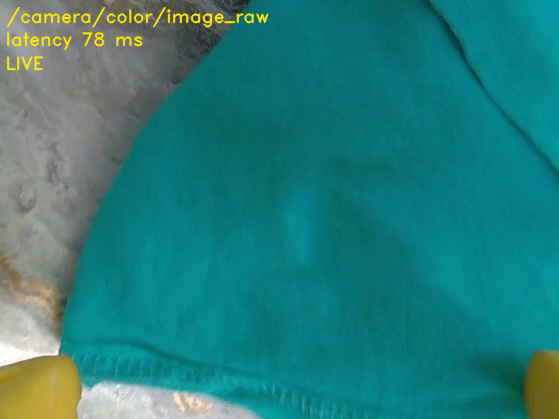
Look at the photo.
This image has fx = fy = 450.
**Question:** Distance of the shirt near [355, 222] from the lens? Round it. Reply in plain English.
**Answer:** Approximately 11 centimeters.

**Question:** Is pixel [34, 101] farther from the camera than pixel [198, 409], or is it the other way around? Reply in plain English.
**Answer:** Pixel [198, 409].

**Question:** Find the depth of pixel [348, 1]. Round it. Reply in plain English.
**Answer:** 11 centimeters or so.

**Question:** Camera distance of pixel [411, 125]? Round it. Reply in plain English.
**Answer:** Maybe 11 centimeters.

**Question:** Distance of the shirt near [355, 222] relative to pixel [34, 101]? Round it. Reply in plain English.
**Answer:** My estimate is 8 centimeters.

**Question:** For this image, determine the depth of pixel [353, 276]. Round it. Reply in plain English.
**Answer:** Estimated at 11 centimeters.

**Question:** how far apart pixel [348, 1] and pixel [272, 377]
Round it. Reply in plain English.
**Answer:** Around 9 centimeters, point to point.

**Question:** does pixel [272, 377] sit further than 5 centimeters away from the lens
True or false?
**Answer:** true

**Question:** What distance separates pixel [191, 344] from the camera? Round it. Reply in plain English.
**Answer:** Roughly 10 centimeters.

